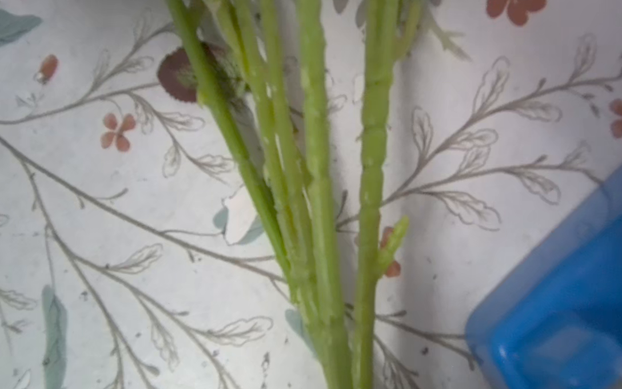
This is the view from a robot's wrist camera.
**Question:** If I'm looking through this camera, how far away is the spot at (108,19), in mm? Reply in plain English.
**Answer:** In camera coordinates, the spot at (108,19) has a depth of 141mm.

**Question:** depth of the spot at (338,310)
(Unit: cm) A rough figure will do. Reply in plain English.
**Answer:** The camera sees the spot at (338,310) at a depth of 9cm.

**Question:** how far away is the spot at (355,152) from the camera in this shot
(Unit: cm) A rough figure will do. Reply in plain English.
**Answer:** The distance between the lens and the spot at (355,152) is 11cm.

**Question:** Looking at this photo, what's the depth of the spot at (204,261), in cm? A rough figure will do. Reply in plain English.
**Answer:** The depth of the spot at (204,261) is 12cm.

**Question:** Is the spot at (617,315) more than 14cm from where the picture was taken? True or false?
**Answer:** False

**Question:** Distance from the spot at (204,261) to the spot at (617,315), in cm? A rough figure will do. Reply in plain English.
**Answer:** From the spot at (617,315) to the spot at (204,261) it is 10cm.

